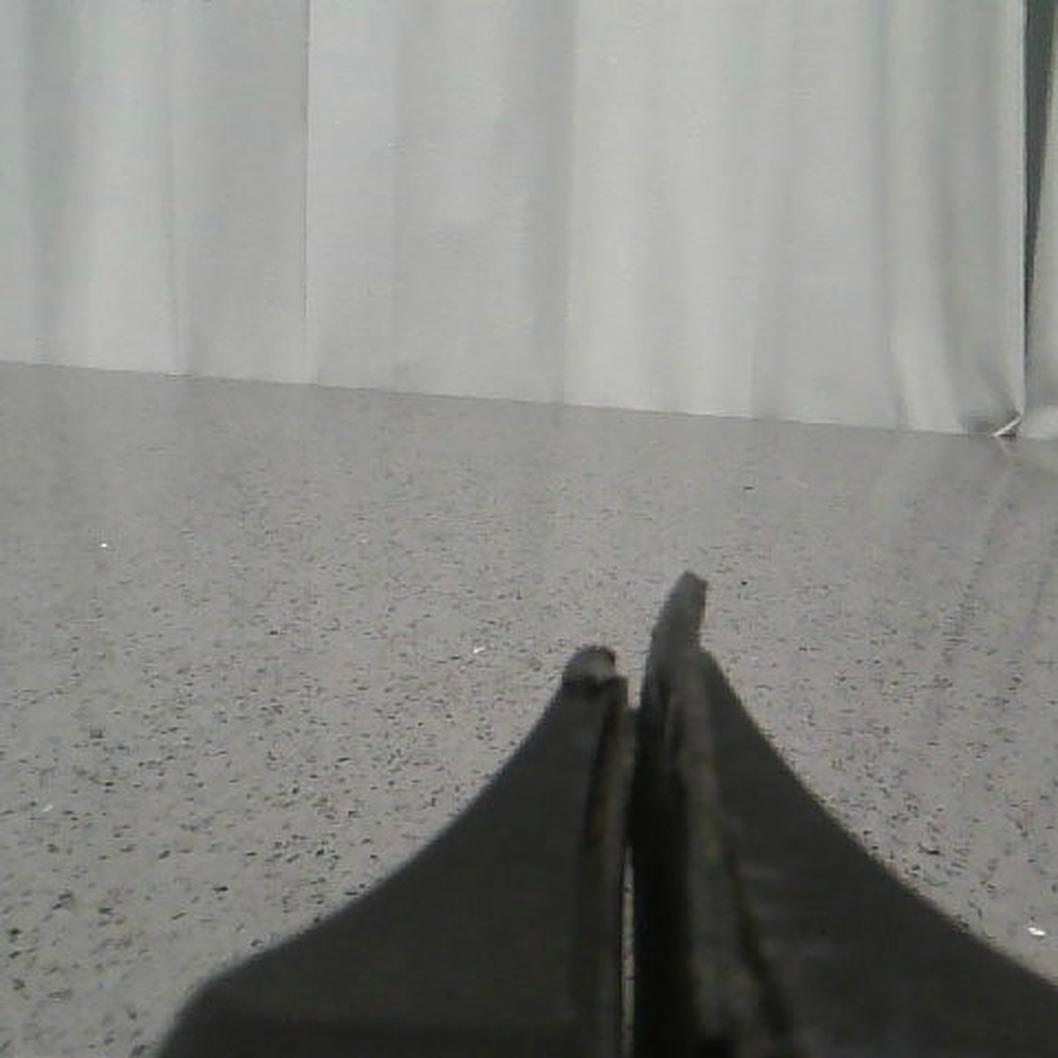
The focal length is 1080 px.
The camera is 173mm above the table.
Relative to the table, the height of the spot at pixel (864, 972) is 129mm.
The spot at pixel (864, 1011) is 130mm above the table.
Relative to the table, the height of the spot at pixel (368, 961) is 129mm.
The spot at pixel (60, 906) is 0mm above the table.
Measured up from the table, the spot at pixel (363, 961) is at 129mm.
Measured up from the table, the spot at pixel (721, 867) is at 127mm.
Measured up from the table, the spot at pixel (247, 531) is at 0mm.
